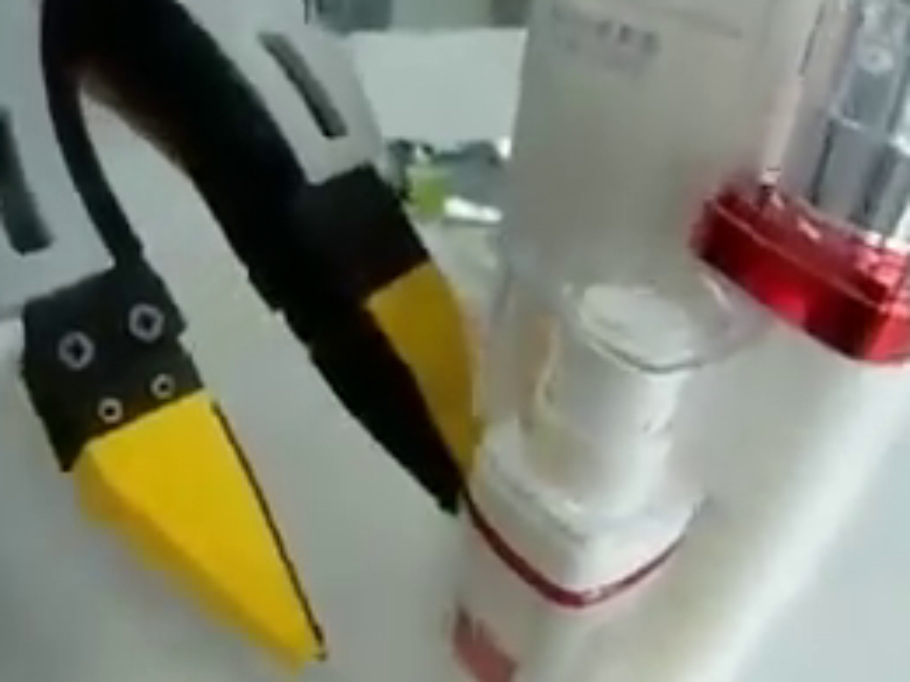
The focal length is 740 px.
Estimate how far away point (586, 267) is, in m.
0.138
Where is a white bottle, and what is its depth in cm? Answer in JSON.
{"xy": [579, 505], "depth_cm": 9.8}
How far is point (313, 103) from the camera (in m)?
0.131
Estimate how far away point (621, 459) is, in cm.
9.4
